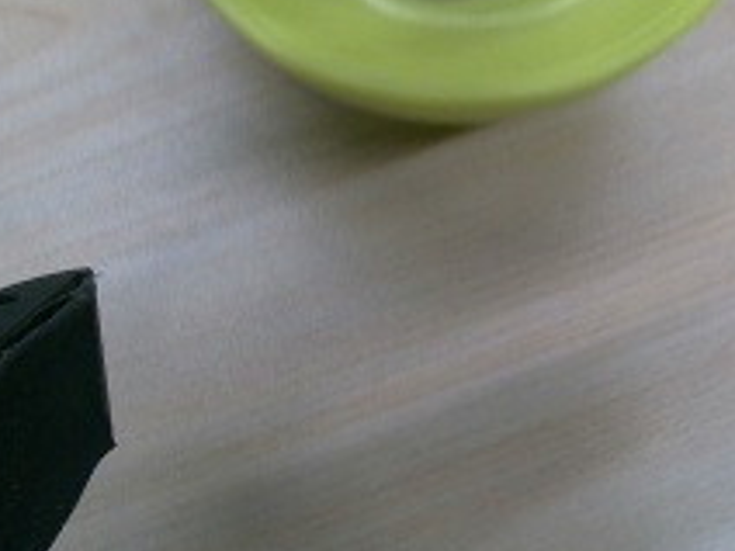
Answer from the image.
Q1. Find the depth of the spot at pixel (344, 448). (in cm)
A1. roughly 12.9 cm

Q2. Need depth of the spot at pixel (157, 334) from the camera. (in cm)
A2. roughly 13.3 cm

Q3. I need the actual distance from the spot at pixel (157, 334) to the spot at pixel (344, 448), not the on-screen one. (in cm)
A3. roughly 3.8 cm

Q4. how far between the spot at pixel (417, 549) and the spot at pixel (240, 161)
(in cm)
A4. roughly 7.5 cm

